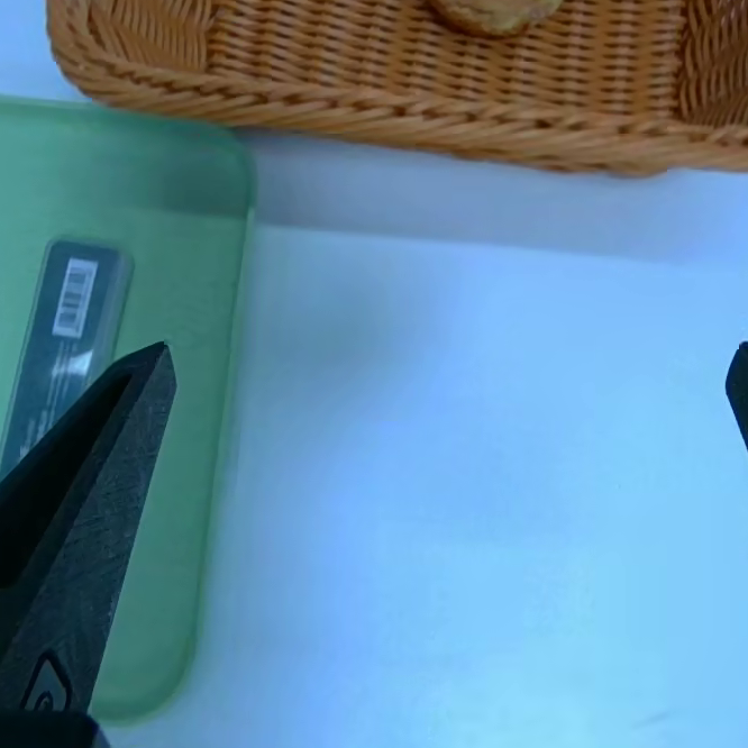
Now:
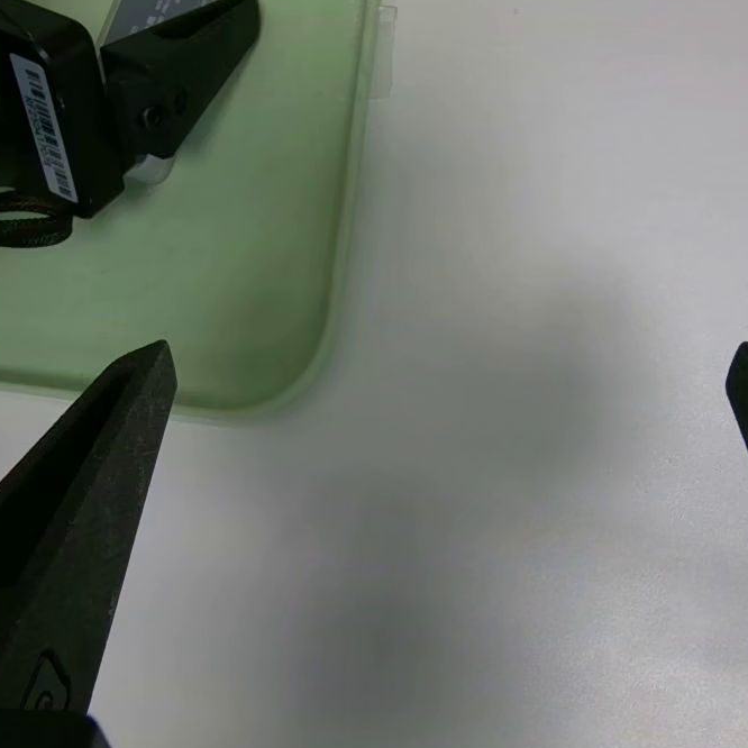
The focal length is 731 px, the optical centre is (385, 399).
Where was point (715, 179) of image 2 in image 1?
[460, 541]
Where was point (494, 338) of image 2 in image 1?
[314, 655]
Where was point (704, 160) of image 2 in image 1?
[452, 528]
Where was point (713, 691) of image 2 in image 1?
out of view
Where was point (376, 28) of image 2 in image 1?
[226, 420]
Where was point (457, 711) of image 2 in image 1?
out of view
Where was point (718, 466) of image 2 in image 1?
[465, 742]
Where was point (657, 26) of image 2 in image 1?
[421, 433]
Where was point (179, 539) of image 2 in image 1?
out of view
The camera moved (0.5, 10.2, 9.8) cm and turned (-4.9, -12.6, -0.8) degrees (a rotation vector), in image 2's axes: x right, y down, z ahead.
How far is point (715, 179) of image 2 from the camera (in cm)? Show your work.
In image 1: (460, 541)
Lens distortion: small
Without the rotation = (460, 541) rotated by (4.9, 12.6, 0.8) degrees = (625, 484)
Disparity in y = 484 − 179 = 305 px
Pixels from centre = 484 − 399 = 85 px
Depth = (focal length × move down − pixels from centre × move ahead) ÷ disparity = (731 × 10.2 − 85 × 9.8) ÷ 305 = (7456.2 − 833) ÷ 305 = 6623.2 ÷ 305 = 21.7 cm
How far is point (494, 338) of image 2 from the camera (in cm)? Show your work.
In image 1: (314, 655)
Lens distortion: small
Without the rotation = (314, 655) rotated by (4.9, 12.6, 0.8) degrees = (472, 587)
Disparity in y = 587 − 338 = 249 px
Pixels from centre = 587 − 399 = 188 px
Depth = (focal length × move down − pixels from centre × move ahead) ÷ disparity = (731 × 10.2 − 188 × 9.8) ÷ 249 = (7456.2 − 1842.4) ÷ 249 = 5613.8 ÷ 249 = 22.5 cm
